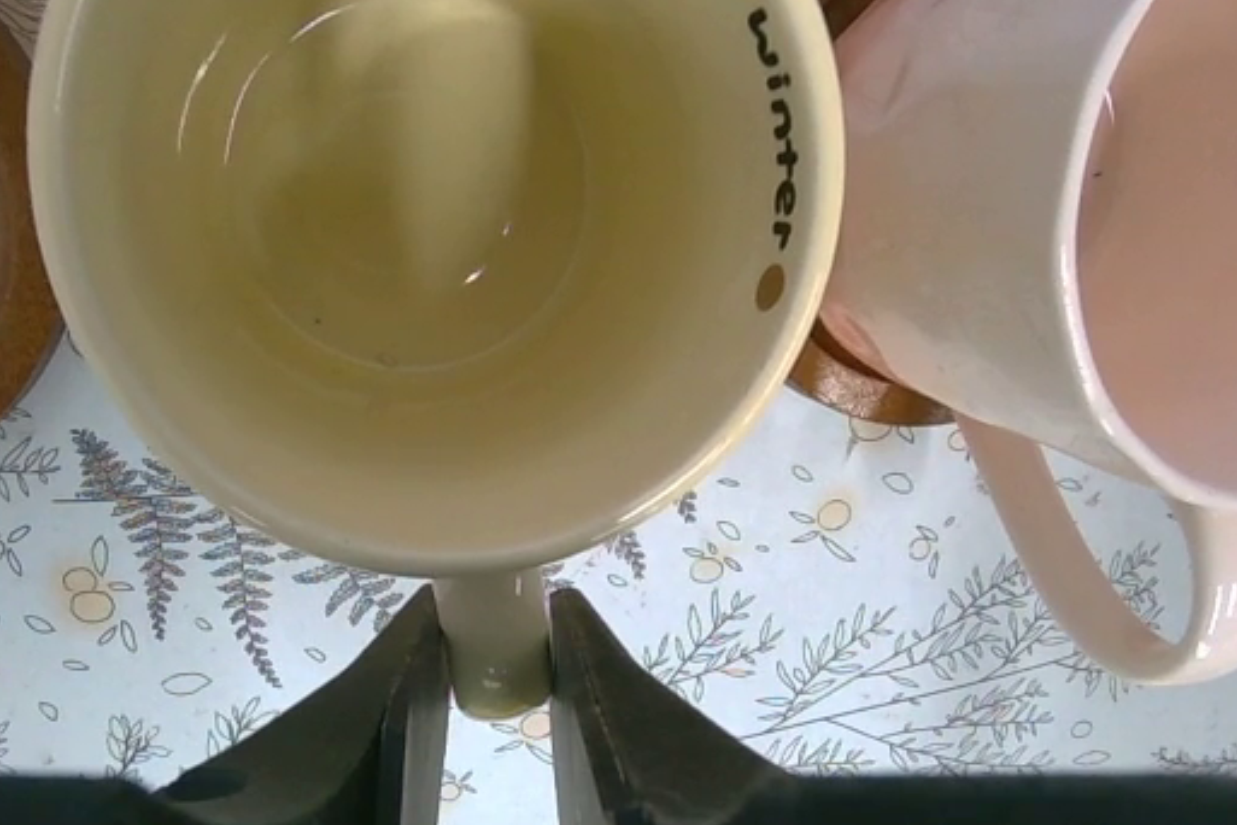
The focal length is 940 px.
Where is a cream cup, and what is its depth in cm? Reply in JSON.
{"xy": [430, 213], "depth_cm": 14.6}
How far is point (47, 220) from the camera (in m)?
0.084
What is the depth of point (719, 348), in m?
0.111
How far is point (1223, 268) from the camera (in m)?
0.164
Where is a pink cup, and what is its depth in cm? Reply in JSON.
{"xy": [1057, 186], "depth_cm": 10.7}
